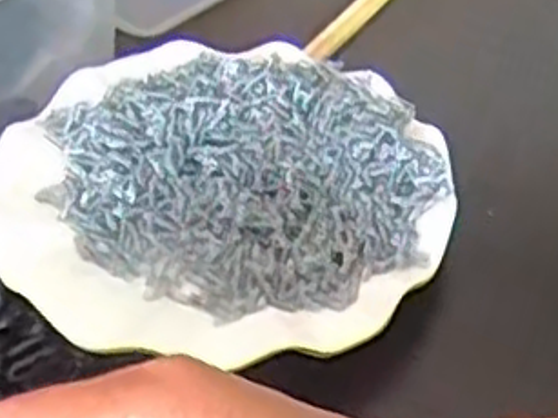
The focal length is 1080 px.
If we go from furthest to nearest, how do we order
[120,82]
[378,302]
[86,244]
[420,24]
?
[420,24] → [120,82] → [86,244] → [378,302]

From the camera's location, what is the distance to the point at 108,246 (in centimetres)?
43.8

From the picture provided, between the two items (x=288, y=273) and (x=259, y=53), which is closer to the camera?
(x=288, y=273)

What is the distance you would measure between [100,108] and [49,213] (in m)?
0.055

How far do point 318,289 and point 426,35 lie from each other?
324 millimetres

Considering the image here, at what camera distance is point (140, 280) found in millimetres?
430

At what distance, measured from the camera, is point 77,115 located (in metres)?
0.478

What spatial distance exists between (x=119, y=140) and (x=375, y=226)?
118 mm

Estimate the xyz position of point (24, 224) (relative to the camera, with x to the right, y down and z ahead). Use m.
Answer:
(-0.100, 0.006, 0.436)

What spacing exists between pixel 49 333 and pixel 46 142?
0.342 feet

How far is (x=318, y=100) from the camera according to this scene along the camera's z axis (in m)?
0.470

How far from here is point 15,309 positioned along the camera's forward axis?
1.321ft

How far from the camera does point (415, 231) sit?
426 millimetres

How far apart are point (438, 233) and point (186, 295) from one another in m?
0.101

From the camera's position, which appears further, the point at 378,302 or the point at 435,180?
the point at 435,180

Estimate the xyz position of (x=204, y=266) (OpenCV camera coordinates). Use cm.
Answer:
(-2.9, 2.2, 42.9)

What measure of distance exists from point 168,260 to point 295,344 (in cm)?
7.8

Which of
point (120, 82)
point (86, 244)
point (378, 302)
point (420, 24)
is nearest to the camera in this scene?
point (378, 302)

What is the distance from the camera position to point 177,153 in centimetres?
46.1

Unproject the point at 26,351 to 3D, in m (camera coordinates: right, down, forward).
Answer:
(-0.088, 0.050, 0.392)

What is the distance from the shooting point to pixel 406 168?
446mm

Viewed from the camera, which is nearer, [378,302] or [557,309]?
[378,302]

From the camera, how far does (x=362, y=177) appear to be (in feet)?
1.457
